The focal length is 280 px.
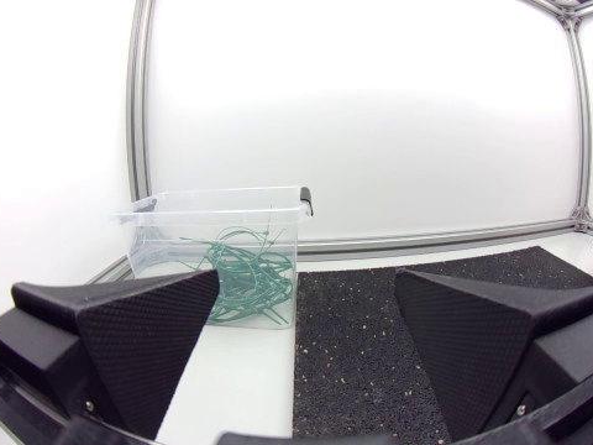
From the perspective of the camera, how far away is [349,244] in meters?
0.60

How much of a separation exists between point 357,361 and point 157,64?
28.16 inches

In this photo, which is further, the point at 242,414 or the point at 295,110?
the point at 295,110

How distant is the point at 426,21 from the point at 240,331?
75.9cm

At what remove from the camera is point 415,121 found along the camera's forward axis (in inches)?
22.37

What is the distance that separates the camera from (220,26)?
51.2 cm

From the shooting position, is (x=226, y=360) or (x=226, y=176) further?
(x=226, y=176)

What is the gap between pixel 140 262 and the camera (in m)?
0.36

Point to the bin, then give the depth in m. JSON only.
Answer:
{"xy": [219, 247], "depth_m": 0.335}

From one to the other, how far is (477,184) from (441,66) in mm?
312

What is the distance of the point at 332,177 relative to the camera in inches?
23.89

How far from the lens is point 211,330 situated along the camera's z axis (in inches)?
14.55

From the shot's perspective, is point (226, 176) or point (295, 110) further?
point (226, 176)

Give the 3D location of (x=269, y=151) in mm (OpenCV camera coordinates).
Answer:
(-58, -154, 593)

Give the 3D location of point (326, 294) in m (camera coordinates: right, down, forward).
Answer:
(0.048, 0.117, 0.440)

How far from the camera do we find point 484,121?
56.0 centimetres

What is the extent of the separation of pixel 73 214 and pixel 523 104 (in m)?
1.09

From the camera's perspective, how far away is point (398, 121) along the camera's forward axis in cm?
56.9
